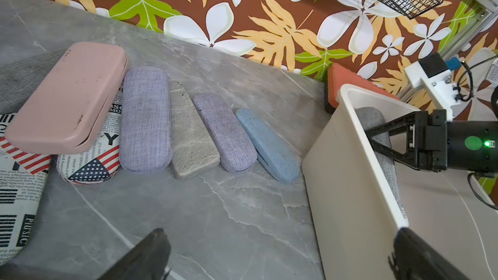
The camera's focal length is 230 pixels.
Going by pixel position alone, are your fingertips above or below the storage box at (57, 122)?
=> Below.
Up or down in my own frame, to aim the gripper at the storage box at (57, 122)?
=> Down.
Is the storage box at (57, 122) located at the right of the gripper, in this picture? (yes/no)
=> No
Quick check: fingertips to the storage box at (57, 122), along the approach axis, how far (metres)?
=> Approximately 0.154 metres.
